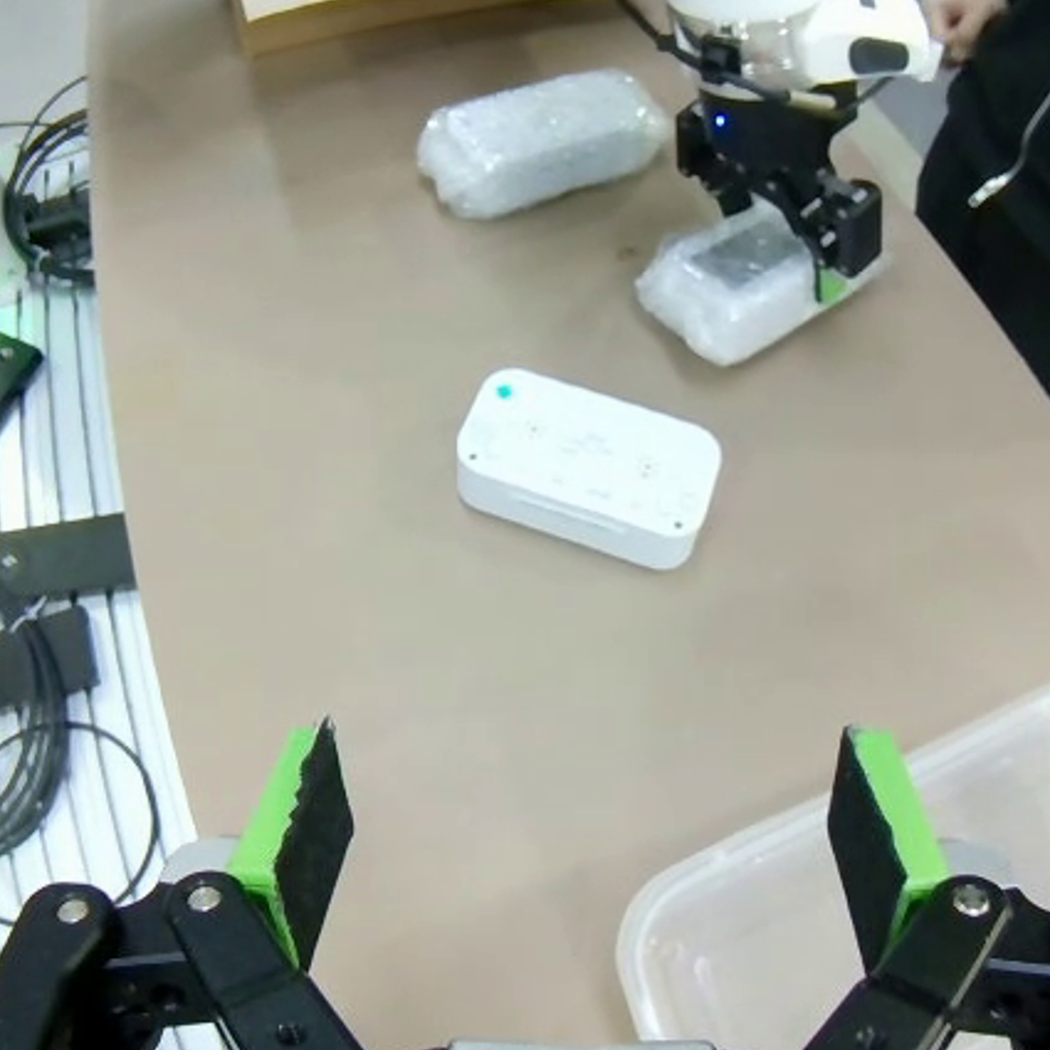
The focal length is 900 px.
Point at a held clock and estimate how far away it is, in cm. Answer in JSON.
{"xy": [735, 285], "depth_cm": 51.1}
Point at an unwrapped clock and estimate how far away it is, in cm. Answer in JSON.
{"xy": [586, 468], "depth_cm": 46.1}
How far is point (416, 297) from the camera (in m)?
0.569
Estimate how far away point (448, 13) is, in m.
0.726
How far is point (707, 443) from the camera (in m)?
0.470
